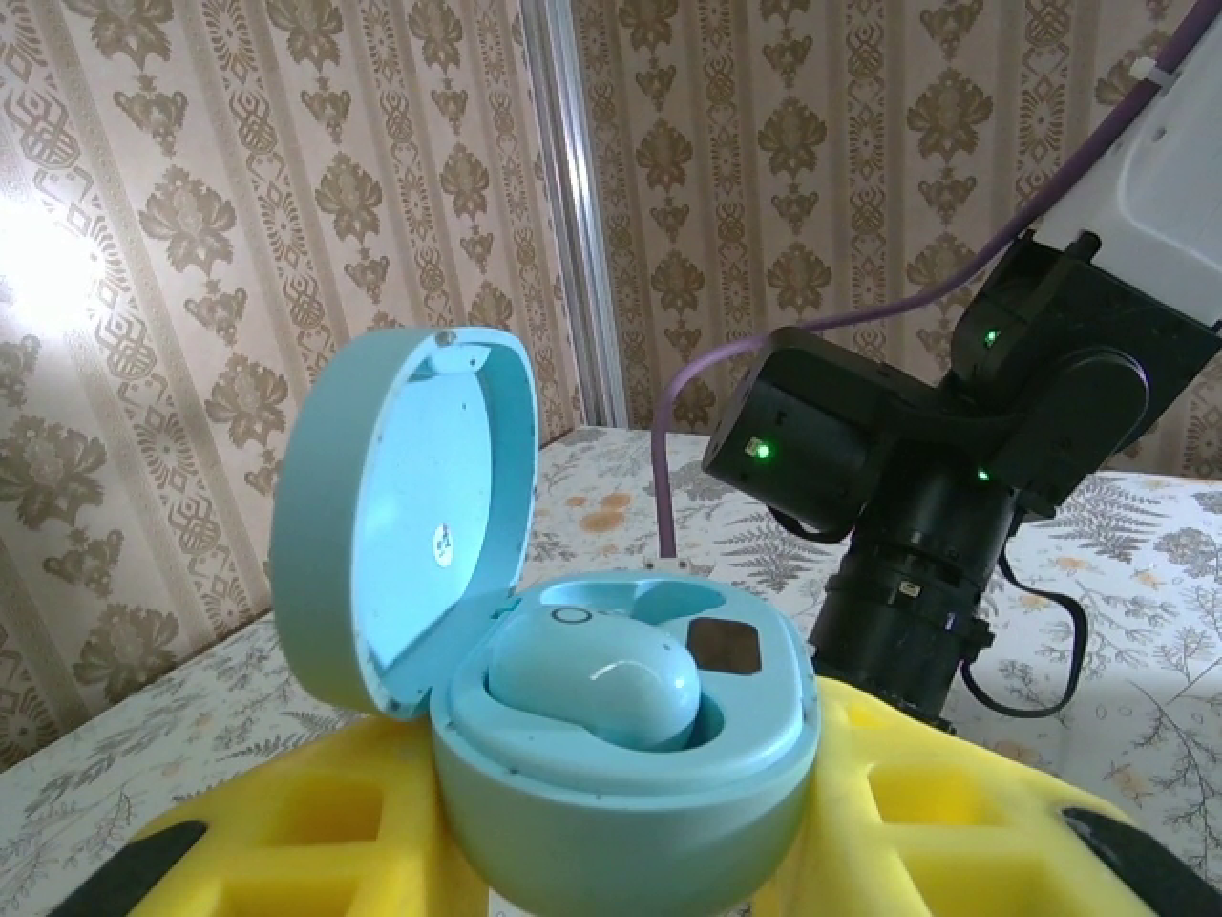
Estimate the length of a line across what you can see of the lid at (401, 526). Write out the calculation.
Physical size ≈ 3.6 cm
Edge pixels: (378, 712), (426, 329)
Size in pixels = √((426 − 378)² + (712 − 329)²) = 386 px
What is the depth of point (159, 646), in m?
0.533
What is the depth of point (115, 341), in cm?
49.4
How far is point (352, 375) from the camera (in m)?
0.066
